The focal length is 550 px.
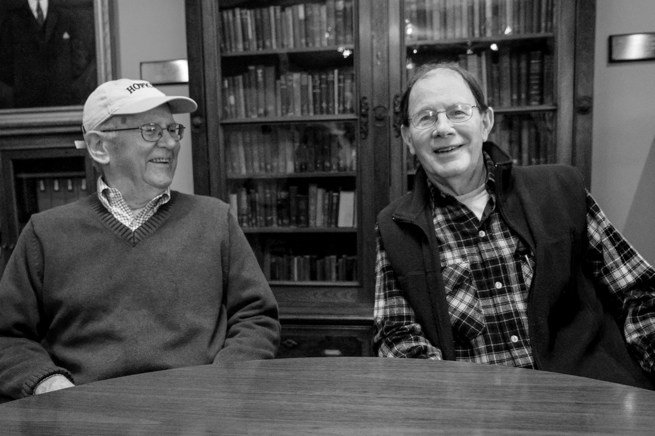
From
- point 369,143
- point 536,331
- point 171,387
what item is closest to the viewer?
point 171,387

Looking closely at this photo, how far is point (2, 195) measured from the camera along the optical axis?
2.84m

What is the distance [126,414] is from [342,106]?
2.03 m

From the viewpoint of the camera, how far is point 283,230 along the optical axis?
2695 millimetres

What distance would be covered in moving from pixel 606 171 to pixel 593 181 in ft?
0.25

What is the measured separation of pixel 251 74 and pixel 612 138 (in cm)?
183

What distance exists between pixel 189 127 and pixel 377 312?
2129 mm

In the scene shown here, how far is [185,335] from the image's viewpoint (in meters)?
1.36

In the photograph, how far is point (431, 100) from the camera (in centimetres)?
140

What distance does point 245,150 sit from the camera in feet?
8.88

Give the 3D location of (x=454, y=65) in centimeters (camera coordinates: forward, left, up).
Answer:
(147, -34, 41)

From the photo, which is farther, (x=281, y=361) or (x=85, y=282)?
(x=85, y=282)

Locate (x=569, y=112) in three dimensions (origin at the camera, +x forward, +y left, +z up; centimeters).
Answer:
(235, -104, 45)

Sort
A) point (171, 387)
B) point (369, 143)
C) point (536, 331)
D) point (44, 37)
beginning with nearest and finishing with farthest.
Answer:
point (171, 387)
point (536, 331)
point (369, 143)
point (44, 37)

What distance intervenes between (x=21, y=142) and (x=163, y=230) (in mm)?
1811

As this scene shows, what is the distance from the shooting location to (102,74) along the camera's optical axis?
9.90 feet

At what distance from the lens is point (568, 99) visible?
2344 millimetres

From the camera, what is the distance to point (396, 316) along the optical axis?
4.36 ft

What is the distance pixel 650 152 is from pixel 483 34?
1055mm

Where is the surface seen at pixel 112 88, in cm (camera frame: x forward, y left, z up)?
(151, 59, 35)

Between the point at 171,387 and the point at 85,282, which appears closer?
the point at 171,387

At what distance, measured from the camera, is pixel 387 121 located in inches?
96.2
